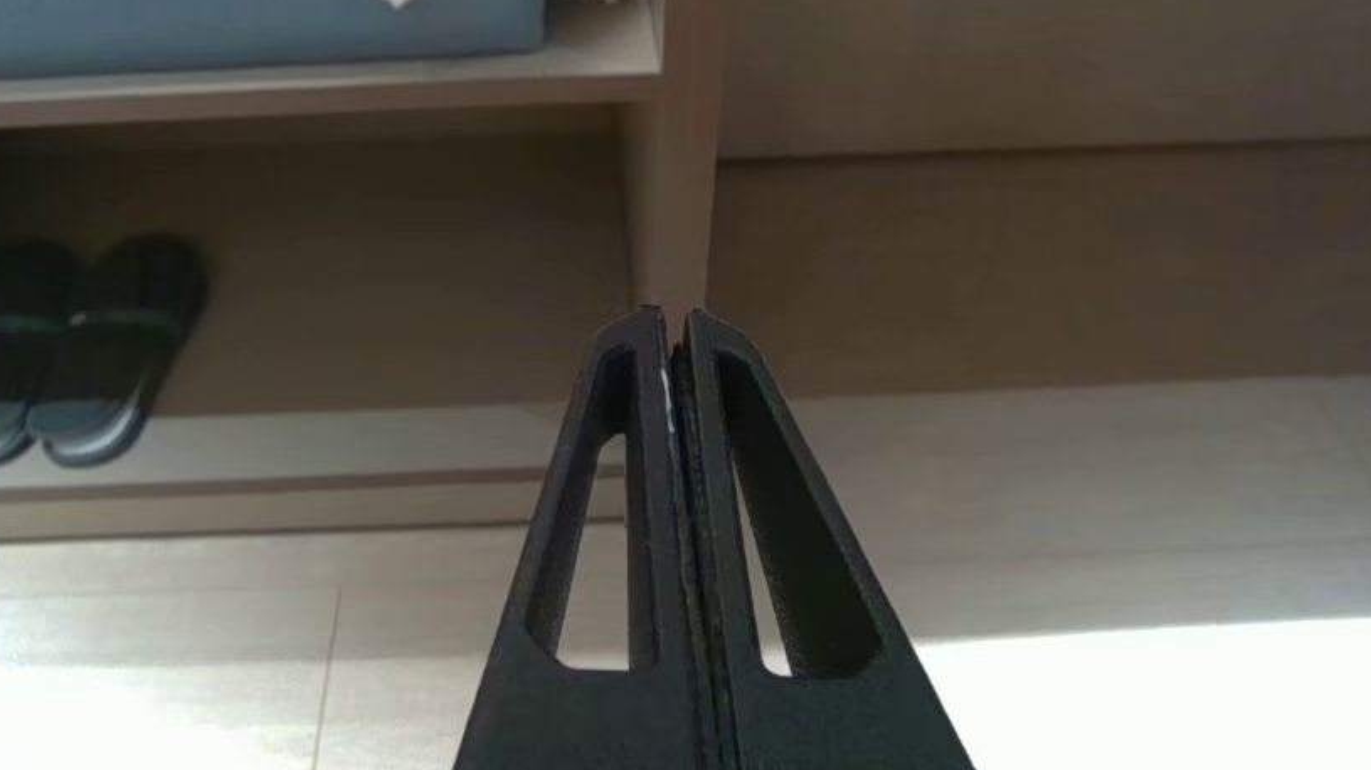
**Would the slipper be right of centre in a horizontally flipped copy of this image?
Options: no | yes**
yes

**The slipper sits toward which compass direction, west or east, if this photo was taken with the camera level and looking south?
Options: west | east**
east

